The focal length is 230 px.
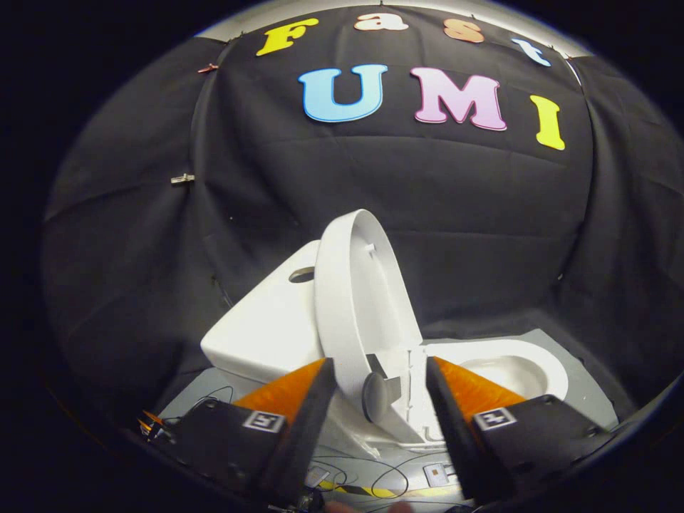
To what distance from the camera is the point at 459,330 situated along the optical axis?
36.60 inches

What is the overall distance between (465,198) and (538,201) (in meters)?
0.336

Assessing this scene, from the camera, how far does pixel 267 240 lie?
0.958 metres

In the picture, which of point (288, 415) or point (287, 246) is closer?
point (288, 415)

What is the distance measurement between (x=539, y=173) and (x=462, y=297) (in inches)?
27.51

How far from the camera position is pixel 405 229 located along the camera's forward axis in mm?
815

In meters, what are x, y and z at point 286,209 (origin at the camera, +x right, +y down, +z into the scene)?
(-0.223, -0.211, 0.881)

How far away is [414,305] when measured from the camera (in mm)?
950

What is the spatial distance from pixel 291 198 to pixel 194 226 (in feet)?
1.760

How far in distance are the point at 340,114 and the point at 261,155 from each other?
34.4cm

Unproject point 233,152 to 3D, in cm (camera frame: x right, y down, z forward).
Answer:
(-47.5, -49.5, 81.0)

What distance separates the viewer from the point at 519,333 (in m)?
0.857

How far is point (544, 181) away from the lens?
24.27 inches

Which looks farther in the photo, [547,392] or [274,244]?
[274,244]

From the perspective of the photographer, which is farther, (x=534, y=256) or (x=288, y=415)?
(x=534, y=256)

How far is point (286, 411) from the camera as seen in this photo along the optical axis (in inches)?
3.26

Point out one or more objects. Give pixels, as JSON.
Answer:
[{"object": "reddish clip", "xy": [208, 68]}, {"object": "yellow-black striped tape strip", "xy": [376, 491]}, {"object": "small white tag", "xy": [434, 473]}, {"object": "small metal clip", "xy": [182, 179]}]

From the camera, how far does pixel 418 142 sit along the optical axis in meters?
0.680
